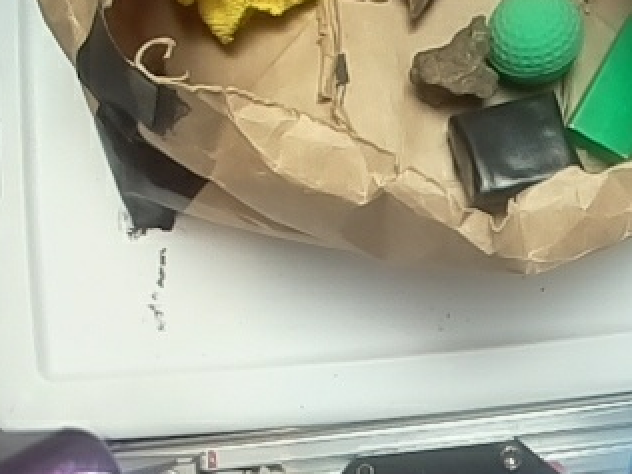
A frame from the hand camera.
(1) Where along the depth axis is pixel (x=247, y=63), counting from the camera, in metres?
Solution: approximately 0.294 m
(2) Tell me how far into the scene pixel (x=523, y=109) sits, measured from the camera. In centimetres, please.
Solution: approximately 26.6 cm
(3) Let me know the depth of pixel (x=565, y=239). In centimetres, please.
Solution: approximately 18.3 cm
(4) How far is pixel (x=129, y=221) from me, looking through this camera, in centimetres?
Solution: approximately 29.5 cm
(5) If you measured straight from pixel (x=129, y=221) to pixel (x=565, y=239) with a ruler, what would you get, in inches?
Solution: approximately 7.5 in
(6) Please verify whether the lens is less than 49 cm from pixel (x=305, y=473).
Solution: yes
